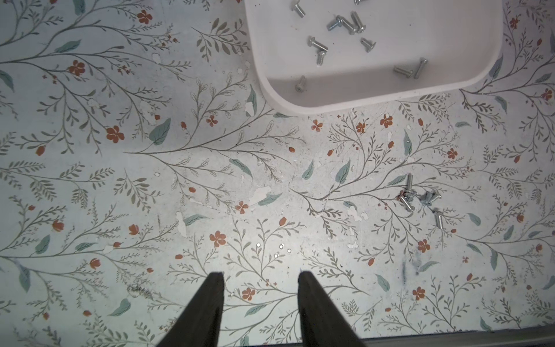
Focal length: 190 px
The left/right displacement of the small silver screw at column 423, row 60 relative to the tool tip is 20.0 cm to the right.
The gripper's remaining advance to be level with the small silver screw at column 423, row 60 is 21.6 cm.
